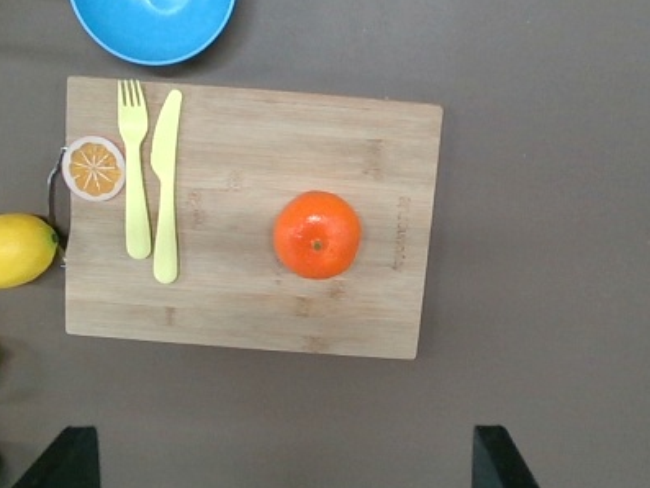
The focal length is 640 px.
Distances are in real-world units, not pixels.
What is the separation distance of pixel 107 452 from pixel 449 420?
339 millimetres

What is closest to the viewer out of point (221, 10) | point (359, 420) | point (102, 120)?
point (221, 10)

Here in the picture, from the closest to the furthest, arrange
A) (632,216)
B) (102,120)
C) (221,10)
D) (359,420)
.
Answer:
1. (221,10)
2. (102,120)
3. (632,216)
4. (359,420)

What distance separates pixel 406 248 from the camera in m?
0.582

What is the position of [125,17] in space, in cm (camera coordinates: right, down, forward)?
(-17.0, -19.3, 52.7)

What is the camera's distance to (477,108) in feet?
1.852

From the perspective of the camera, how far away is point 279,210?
0.574 meters

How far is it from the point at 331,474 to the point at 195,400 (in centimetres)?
15.4

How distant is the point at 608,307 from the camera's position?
1.998ft

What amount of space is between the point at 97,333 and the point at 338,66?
0.333 metres

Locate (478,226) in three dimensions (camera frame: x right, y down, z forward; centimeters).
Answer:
(14.3, -1.7, 59.0)

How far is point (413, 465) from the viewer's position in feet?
2.121

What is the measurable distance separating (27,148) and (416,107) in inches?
13.90

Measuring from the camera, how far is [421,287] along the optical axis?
1.937ft

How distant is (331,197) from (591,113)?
24.9cm

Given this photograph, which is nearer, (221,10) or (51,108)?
(221,10)

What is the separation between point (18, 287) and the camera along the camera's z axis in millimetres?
600

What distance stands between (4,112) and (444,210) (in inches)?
16.11

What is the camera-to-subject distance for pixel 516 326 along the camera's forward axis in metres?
0.613

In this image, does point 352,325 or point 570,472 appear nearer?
point 352,325

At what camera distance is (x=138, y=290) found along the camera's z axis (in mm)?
590

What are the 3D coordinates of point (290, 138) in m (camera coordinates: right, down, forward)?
(-0.030, -0.094, 0.558)

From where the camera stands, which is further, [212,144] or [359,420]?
[359,420]
